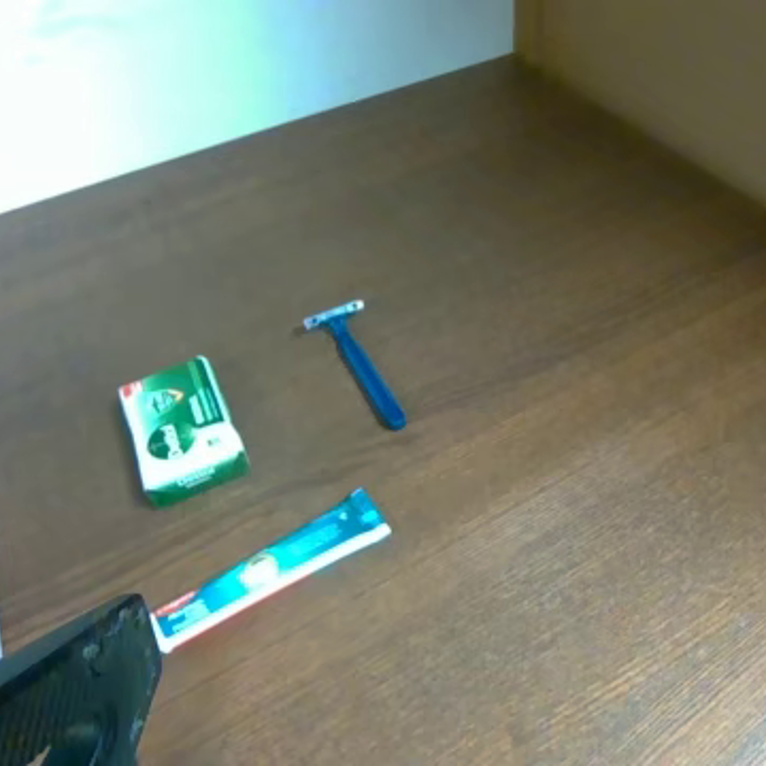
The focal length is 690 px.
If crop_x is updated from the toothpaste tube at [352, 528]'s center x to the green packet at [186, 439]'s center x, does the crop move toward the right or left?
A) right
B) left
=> B
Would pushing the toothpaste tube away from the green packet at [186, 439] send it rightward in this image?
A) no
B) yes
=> B
